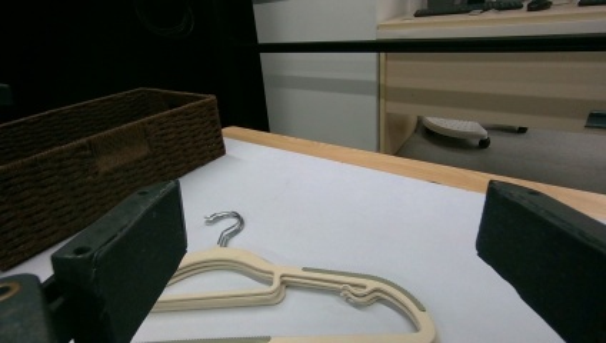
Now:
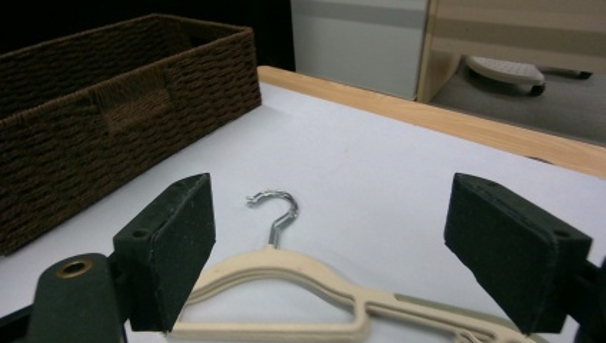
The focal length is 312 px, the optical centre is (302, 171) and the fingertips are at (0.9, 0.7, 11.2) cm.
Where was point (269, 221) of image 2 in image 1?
[220, 231]
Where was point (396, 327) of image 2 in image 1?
[305, 293]
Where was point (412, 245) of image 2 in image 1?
[324, 240]
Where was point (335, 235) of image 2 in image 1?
[268, 238]
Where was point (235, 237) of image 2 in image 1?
[195, 246]
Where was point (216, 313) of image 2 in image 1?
[173, 293]
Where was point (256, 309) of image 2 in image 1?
[203, 288]
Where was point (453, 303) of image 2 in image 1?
[343, 270]
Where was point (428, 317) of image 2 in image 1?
[323, 281]
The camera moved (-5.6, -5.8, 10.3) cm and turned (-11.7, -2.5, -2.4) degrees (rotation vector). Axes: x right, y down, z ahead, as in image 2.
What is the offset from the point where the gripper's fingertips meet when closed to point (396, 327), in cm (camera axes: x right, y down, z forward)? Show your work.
Match in image 1: (305, 293)
Lens distortion: small
With the camera's turn undone = (305, 293) rotated by (11.7, 2.5, 2.4) degrees = (315, 224)
Shift in y = 224 - 327 = -103 px
Pixels from centre = 224 - 171 = 53 px
Depth = (focal length · move down - pixels from centre · move ahead) / shift = (312 · (-5.8) - 53 · 10.3) / (-103) = (-1809.6 - 545.9) / (-103) = -2355.5 / (-103) = 22.9 cm
Right of the camera ≈ 7.0 cm
Down from the camera ≈ 11.6 cm
Offset = (right, down, depth) - fingertips = (7.0, 11.6, 22.9) - (0.9, 0.7, 11.2) = (6.1, 10.9, 11.7) cm
Between the fingers? no
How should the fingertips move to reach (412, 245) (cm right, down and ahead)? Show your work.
Match in image 1: (324, 240)
Lens distortion: small
With the camera's turn undone = (324, 240) rotated by (11.7, 2.5, 2.4) degrees = (336, 176)
Shift in x = 336 - 412 = -76 px
Pixels from centre = 336 - 302 = 34 px
Depth = (focal length · move right - pixels from centre · move ahead) / shift = (312 · (-5.6) - 34 · 10.3) / (-76) = (-1747.2 - 350.2) / (-76) = -2097.4 / (-76) = 27.6 cm
Right of the camera = (x - centre x) · depth / focal length = (412 - 302) · 27.6 / 312 = 9.7 cm
Down from the camera = (y - centre y) · depth / focal length = (245 - 171) · 27.6 / 312 = 6.5 cm
Offset = (right, down, depth) - fingertips = (9.7, 6.5, 27.6) - (0.9, 0.7, 11.2) = (8.8, 5.8, 16.4) cm
Between the fingers? no
